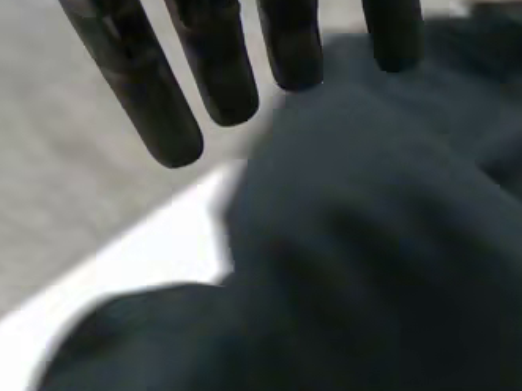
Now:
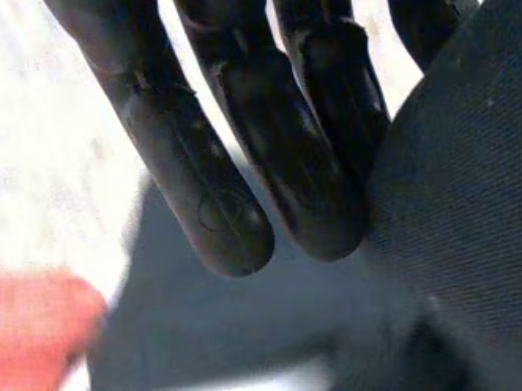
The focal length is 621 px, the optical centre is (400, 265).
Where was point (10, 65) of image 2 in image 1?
out of view
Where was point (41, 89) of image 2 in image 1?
out of view
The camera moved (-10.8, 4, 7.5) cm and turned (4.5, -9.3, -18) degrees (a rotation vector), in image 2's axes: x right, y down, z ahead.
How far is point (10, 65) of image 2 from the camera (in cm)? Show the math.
Match in image 1: out of view, so can't triangulate
Estimated depth ≈ 56.0 cm
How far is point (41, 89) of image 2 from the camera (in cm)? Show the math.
Match in image 1: out of view, so can't triangulate
Estimated depth ≈ 57.6 cm
